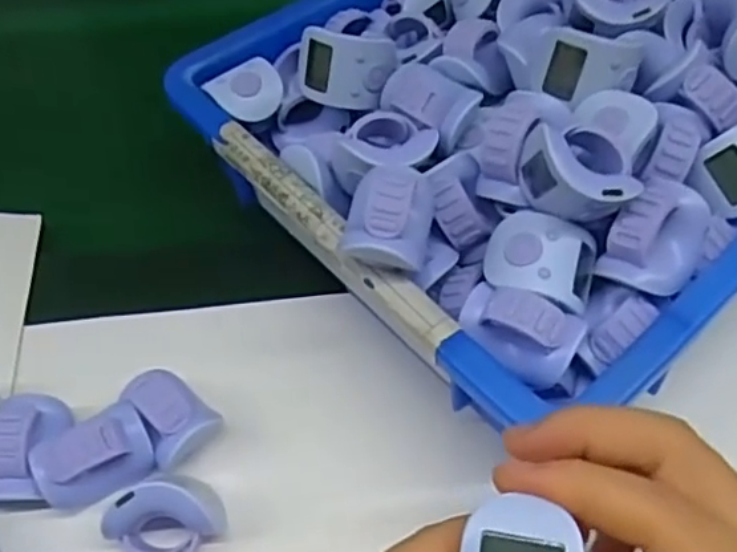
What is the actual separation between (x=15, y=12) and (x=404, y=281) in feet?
4.33

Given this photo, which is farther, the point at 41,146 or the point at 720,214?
the point at 41,146

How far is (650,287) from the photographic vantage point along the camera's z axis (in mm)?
273

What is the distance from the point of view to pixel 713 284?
265mm

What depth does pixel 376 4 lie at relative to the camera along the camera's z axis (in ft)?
1.29

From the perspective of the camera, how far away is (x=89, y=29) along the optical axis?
140.8 centimetres

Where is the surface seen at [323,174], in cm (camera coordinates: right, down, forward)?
(-1.8, -4.1, 31.4)

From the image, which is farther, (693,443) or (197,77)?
(197,77)

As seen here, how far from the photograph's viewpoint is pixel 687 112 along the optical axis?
11.80 inches

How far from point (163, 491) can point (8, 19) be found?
1.31 meters

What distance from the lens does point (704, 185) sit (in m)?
0.30

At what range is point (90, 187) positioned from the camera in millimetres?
1478

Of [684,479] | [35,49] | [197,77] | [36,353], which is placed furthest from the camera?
[35,49]

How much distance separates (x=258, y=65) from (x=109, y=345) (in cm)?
19.4

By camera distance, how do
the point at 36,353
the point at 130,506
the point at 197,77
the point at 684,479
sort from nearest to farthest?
the point at 684,479 < the point at 130,506 < the point at 197,77 < the point at 36,353

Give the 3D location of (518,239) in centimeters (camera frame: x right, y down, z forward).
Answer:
(5.4, -1.3, 28.1)

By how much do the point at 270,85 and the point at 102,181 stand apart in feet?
4.02

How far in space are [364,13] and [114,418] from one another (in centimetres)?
22.9

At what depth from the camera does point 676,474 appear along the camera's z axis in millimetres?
209

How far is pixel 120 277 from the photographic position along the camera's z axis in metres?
1.52

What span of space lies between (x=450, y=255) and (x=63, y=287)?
1.33m

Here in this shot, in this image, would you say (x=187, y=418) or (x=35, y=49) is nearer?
(x=187, y=418)

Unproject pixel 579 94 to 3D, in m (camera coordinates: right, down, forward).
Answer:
(0.080, -0.069, 0.297)
